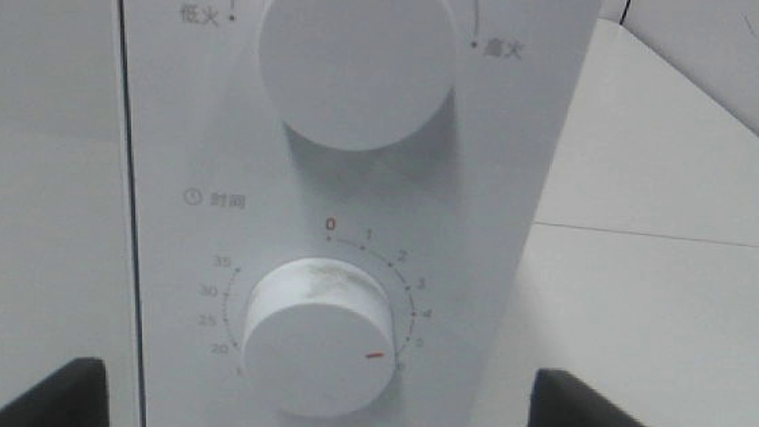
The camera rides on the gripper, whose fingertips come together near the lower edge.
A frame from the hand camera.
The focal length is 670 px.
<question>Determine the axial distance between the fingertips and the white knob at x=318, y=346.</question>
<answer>That'd be 35 millimetres.</answer>
